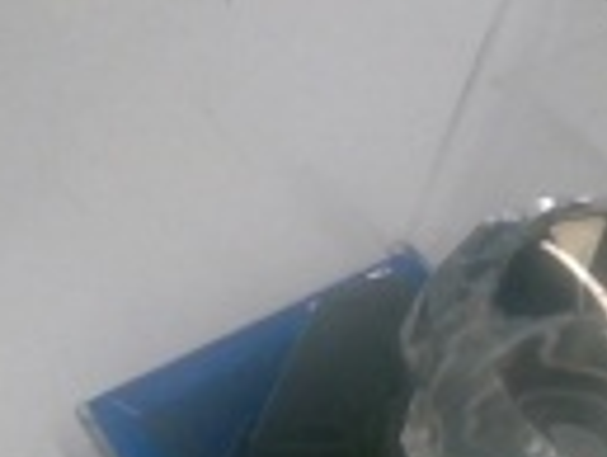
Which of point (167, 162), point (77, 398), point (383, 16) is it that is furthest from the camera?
point (383, 16)

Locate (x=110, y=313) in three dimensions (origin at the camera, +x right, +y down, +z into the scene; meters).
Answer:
(-0.047, 0.022, 0.268)

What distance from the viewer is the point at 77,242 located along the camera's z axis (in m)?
0.285

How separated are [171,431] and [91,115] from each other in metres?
0.126

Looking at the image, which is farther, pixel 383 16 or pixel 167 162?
pixel 383 16

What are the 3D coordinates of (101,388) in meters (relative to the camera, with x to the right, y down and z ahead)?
(-0.046, 0.038, 0.252)

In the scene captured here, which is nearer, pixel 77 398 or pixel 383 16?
pixel 77 398

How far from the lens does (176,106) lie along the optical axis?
0.321 m

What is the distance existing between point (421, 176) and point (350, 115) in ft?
0.108

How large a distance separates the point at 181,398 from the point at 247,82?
12.7 centimetres

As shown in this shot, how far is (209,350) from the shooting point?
239mm

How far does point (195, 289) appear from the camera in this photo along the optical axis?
271 mm

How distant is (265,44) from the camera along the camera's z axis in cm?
33.9

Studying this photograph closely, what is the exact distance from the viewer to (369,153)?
0.993 ft

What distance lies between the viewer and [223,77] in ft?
1.079

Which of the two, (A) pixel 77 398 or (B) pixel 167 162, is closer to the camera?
(A) pixel 77 398

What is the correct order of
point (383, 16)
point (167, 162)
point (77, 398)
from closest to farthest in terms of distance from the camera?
point (77, 398) → point (167, 162) → point (383, 16)

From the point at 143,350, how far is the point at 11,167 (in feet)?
0.255

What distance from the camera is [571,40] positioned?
208mm

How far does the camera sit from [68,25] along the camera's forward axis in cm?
35.0

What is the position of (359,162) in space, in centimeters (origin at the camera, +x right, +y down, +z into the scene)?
(1.7, -1.9, 30.0)

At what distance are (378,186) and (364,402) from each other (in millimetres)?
212

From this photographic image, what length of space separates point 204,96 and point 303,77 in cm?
3.0
